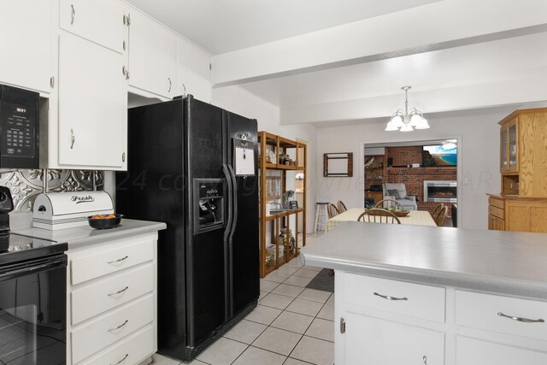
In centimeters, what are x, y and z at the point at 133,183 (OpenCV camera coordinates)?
(-105, 1, 217)

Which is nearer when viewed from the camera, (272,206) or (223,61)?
(223,61)

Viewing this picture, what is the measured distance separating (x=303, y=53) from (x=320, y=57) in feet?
0.54

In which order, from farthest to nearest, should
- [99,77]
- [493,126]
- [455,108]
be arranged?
[493,126] → [455,108] → [99,77]

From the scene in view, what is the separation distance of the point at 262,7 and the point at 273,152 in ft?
7.08

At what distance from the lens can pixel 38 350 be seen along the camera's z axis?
129cm

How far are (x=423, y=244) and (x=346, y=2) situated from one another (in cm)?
170

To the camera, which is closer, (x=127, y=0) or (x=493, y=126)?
(x=127, y=0)

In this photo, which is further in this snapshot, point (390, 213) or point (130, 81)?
point (390, 213)

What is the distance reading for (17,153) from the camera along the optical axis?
1498 millimetres

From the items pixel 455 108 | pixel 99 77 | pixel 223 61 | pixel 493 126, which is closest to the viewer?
pixel 99 77

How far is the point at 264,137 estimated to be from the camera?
3596mm

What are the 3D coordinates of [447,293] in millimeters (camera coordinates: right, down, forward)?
(608, 388, 1007)

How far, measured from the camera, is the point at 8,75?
1.47m

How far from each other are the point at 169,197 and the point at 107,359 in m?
0.99

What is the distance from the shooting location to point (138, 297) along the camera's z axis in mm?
1814

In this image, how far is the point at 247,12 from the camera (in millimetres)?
2146

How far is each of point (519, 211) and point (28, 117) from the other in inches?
170

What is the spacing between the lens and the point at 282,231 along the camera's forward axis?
171 inches

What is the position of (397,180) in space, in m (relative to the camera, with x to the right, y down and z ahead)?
(4.35, -0.06, 10.08)

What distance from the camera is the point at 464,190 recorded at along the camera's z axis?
566 centimetres

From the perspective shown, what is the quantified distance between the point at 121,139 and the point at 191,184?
25.2 inches

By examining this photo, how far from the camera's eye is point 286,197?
183 inches
